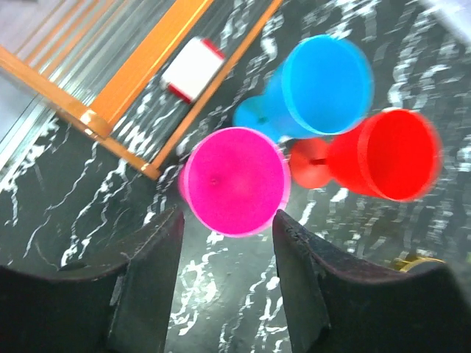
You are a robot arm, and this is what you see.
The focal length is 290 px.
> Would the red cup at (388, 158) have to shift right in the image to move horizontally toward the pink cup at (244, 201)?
no
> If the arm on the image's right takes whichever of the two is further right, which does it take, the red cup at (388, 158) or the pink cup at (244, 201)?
the red cup
